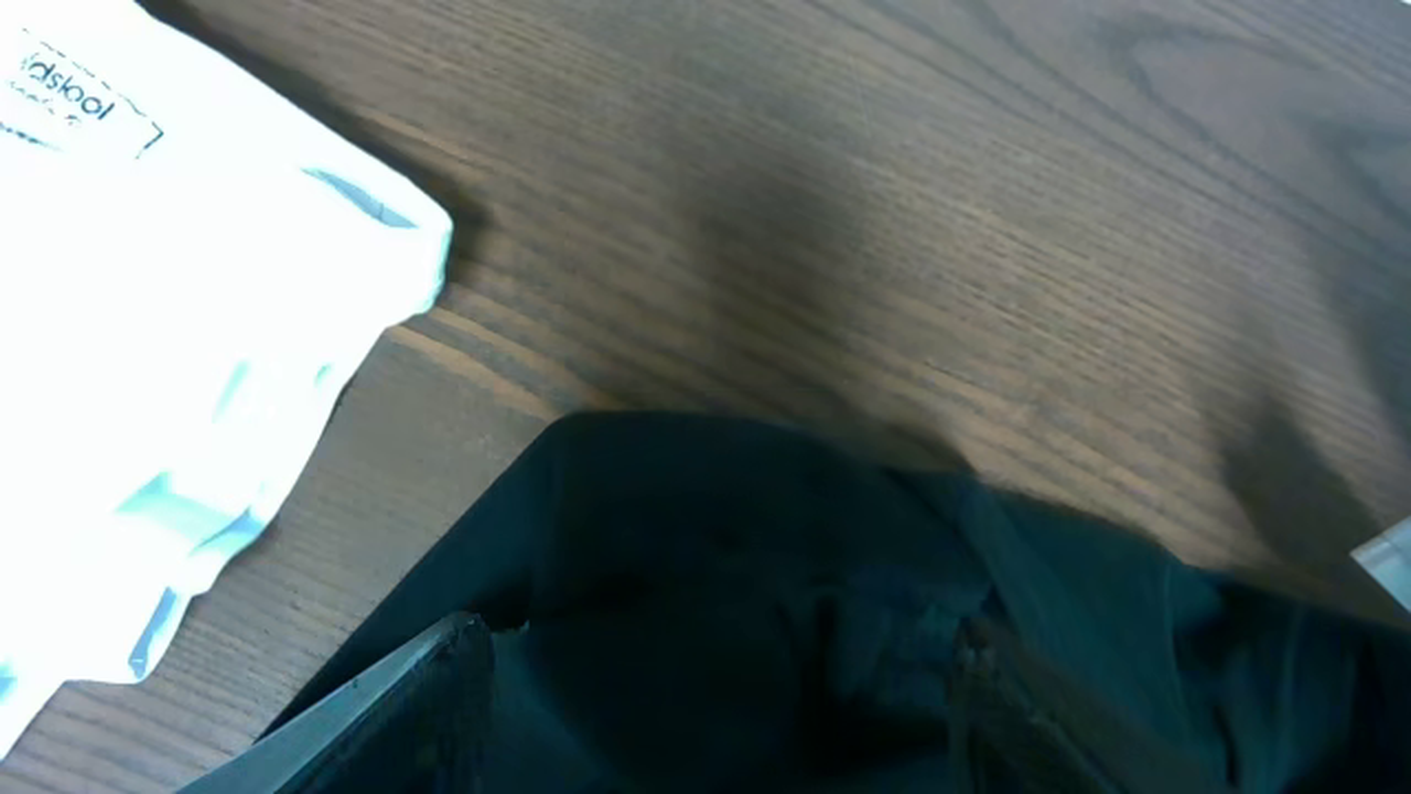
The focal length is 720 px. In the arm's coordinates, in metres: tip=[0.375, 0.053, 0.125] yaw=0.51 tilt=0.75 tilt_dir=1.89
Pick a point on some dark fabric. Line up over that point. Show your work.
Dark fabric: at (790, 616)
Where the gripper would land: (634, 623)
Offset right in the image ≈ 0.047 m
Offset up in the image ≈ 0.001 m
Image right, in the arm's axes = (cos(yaw), sin(yaw)) = (cos(0.51), sin(0.51)) = (0.873, 0.488)
Image up, in the arm's axes = (-sin(yaw), cos(yaw)) = (-0.488, 0.873)
Move = offset right · image right + offset up · image up = 0.047 · (0.873, 0.488) + 0.001 · (-0.488, 0.873) = (0.041, 0.024) m
Goal = tip + move = (0.375, 0.053) + (0.041, 0.024) = (0.416, 0.077) m
Distance to move = √(0.041² + 0.024²) = 0.048 m
Lined up to begin with (within 0.02 m)? 0.048 ≥ 0.02, so no
